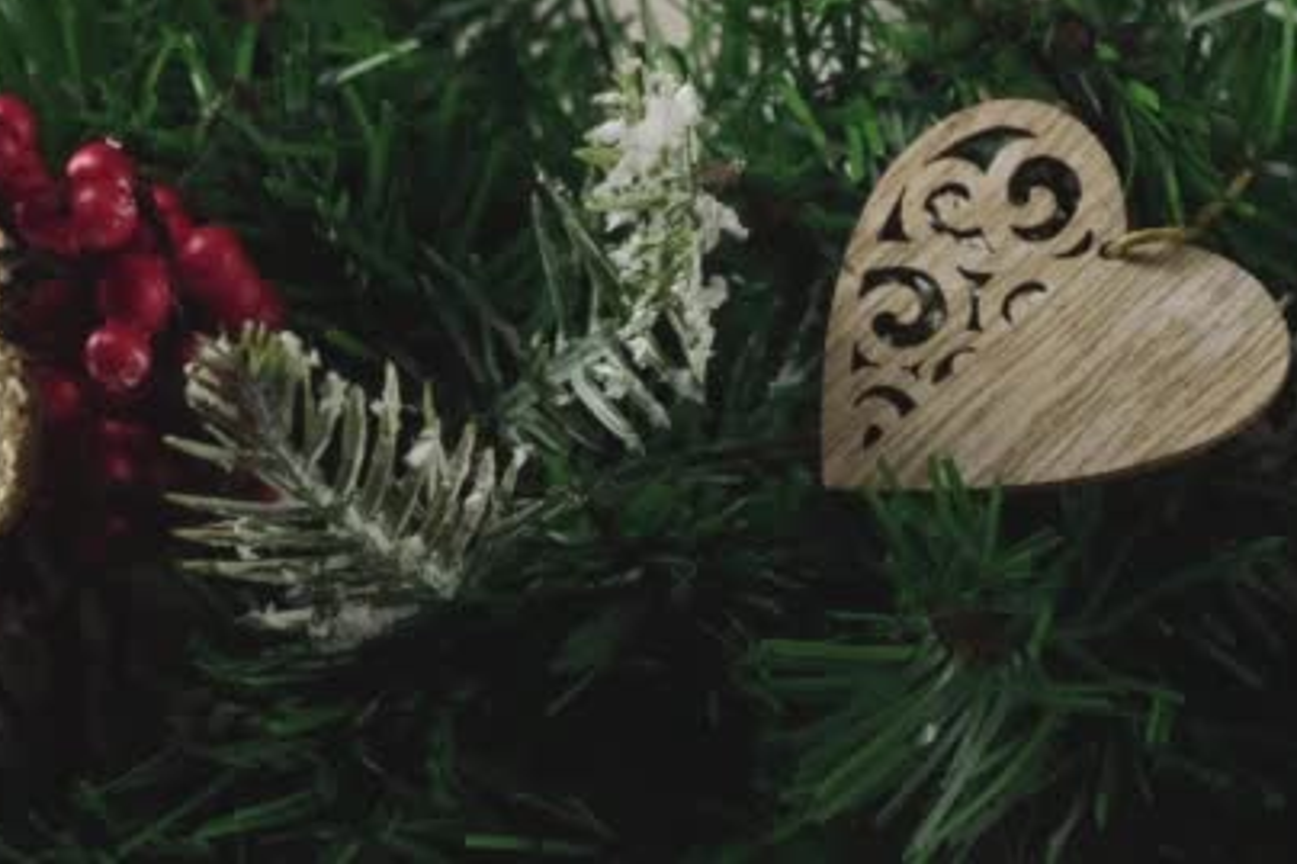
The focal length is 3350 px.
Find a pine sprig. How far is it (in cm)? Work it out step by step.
Position in the image: (338, 489)
Opposite edges: (191, 403), (470, 560)
Size in the image = √((470 - 191)² + (560 - 403)²) = 320 px
Real size ≈ 4.6 cm
Distance = focal length · real size / size in the image = 3350 · 4.6 / 320 = 48.2 cm
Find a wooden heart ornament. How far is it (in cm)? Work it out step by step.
Position in the image: (1028, 319)
Opposite edges: (836, 290), (1285, 361)
Size in the image = √((1285 - 836)² + (361 - 290)²) = 455 px
Real size ≈ 6.8 cm
Distance = focal length · real size / size in the image = 3350 · 6.8 / 455 = 50.1 cm
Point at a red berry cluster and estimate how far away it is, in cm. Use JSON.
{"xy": [49, 223], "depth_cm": 49.9}
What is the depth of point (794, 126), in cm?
54.0
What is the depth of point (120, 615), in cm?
52.6
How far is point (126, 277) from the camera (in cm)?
50.1
